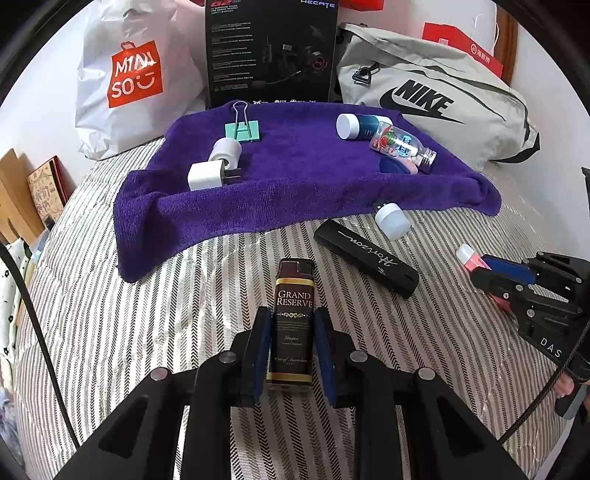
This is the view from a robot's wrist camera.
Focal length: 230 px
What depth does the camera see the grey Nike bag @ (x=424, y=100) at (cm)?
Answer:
24.7 cm
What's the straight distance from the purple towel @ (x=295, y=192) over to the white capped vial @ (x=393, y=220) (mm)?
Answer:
75 mm
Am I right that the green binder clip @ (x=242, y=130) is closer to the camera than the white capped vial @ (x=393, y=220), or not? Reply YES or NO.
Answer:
NO
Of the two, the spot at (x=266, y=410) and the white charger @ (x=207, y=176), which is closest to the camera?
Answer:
the spot at (x=266, y=410)
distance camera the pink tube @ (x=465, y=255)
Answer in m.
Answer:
0.151 m
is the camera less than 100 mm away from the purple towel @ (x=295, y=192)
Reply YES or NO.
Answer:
NO
